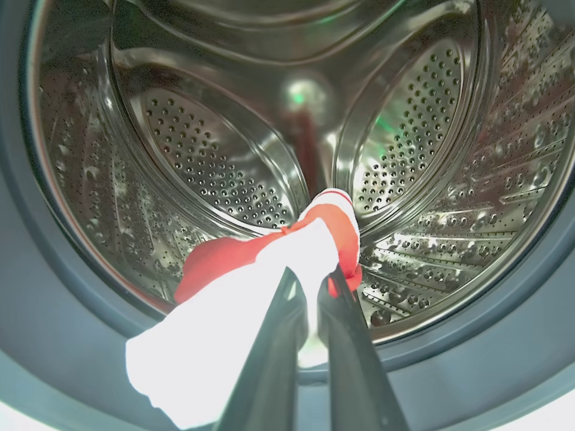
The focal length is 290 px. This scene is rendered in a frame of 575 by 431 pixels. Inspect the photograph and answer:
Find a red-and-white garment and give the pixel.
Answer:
(225, 257)

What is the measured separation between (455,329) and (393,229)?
0.850ft

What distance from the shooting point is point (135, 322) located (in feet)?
0.62

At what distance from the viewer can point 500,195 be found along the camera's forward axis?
315mm

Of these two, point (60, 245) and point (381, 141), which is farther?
point (381, 141)

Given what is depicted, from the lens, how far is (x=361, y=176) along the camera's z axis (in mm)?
422

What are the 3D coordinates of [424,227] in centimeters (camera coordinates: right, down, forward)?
(19.9, 1.8, 40.6)

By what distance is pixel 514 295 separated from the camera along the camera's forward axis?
0.574 ft

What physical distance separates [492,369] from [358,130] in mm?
303

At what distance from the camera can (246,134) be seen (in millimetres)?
406

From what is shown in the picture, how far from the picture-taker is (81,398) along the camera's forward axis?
144 mm

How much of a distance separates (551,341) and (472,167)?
0.28 meters

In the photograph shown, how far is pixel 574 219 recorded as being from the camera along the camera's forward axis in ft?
0.47

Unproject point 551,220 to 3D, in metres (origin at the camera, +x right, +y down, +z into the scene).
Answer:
(0.164, 0.003, 0.161)

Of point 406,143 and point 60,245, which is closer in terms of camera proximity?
point 60,245

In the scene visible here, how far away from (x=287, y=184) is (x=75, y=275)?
0.31 m

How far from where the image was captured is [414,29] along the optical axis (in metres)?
0.31
